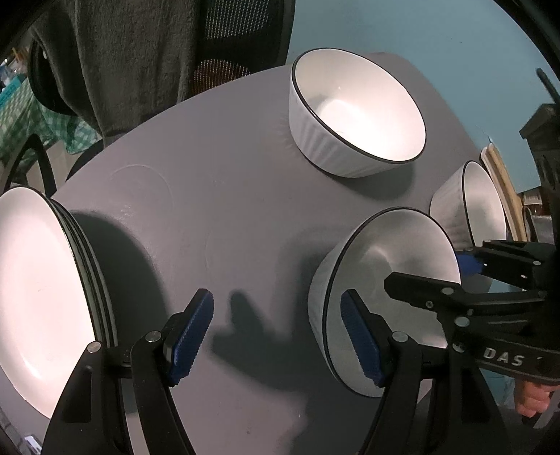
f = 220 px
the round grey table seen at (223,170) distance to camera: 15 cm
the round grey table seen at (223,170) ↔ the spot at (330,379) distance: 18 cm
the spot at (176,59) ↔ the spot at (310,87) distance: 22 cm
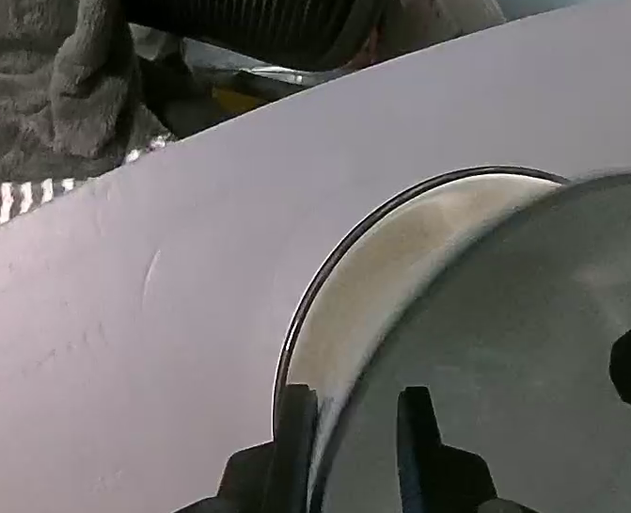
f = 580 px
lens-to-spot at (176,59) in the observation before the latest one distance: 22 cm
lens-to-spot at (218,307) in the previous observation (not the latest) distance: 14 cm
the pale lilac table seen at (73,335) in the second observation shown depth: 17 cm
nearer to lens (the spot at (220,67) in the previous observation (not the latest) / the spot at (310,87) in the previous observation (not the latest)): the spot at (310,87) in the previous observation (not the latest)
